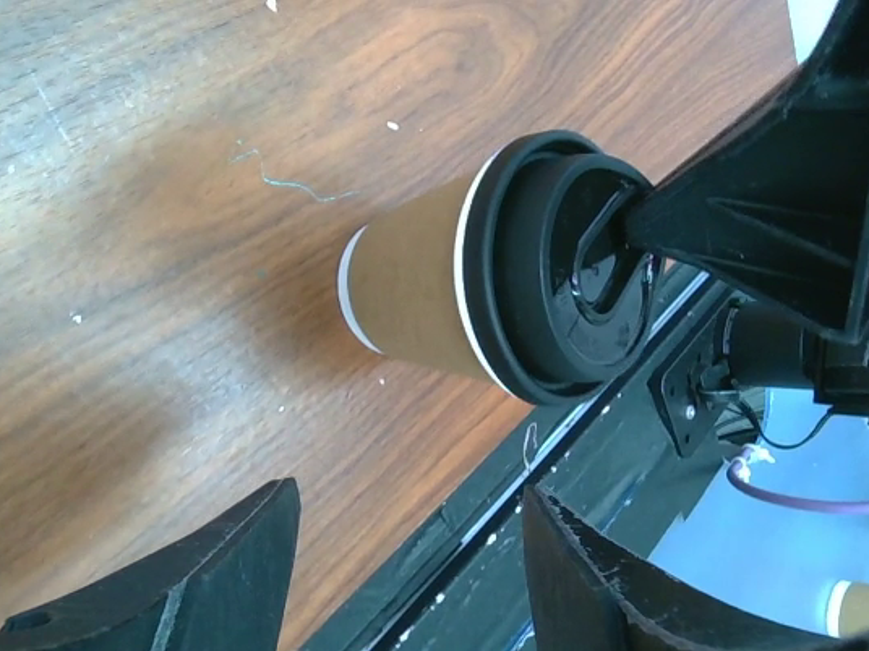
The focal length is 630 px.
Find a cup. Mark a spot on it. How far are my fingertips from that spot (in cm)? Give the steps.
Where the fingertips would meet: at (408, 495), depth ≈ 14.8 cm
Cup: at (503, 279), depth ≈ 18.3 cm
Forward = object depth - fingertip depth = 18.3 - 14.8 = 3.5 cm
Right of the fingertips ≈ 2.6 cm
Down from the fingertips ≈ -5.7 cm
Distance = √(forward² + right² + down²) = √(3.5² + 2.6² + (-5.7)²) = 7.2 cm
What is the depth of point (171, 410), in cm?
22.2
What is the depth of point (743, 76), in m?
0.48
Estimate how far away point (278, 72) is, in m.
0.24
